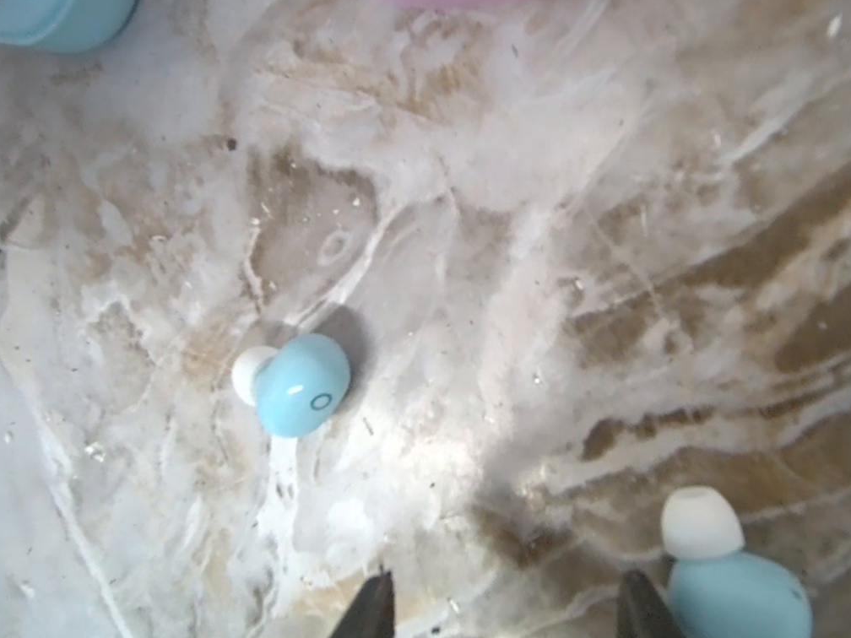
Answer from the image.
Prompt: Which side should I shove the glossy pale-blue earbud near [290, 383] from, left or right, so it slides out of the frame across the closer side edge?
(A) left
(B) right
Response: (B)

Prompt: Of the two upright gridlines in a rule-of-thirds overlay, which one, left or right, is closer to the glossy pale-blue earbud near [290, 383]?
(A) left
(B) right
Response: (A)

